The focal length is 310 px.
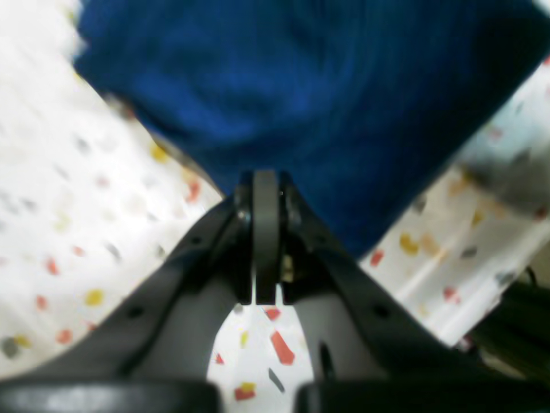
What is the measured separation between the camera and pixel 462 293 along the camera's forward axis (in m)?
0.175

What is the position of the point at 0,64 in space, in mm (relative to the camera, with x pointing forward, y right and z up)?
(194, -180, 93)

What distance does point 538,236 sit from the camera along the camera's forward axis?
0.566ft

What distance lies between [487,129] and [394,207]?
0.071 meters

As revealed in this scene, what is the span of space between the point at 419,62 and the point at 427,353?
0.607ft

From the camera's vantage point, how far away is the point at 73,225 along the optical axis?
0.626 feet

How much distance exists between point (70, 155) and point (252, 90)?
4.80 inches

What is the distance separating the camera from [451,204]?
18.8 cm

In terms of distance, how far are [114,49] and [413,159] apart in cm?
19.6

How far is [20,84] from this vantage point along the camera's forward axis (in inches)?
7.61

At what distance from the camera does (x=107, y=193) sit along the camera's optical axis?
0.192m

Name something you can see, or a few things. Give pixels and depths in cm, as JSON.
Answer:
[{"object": "blue cloth", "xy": [325, 98], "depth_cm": 19.1}]

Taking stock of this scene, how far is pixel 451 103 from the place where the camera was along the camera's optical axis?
0.620 ft

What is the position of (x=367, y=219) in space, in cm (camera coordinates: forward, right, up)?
(19.0, 5.5, -0.8)

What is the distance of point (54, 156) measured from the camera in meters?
0.191
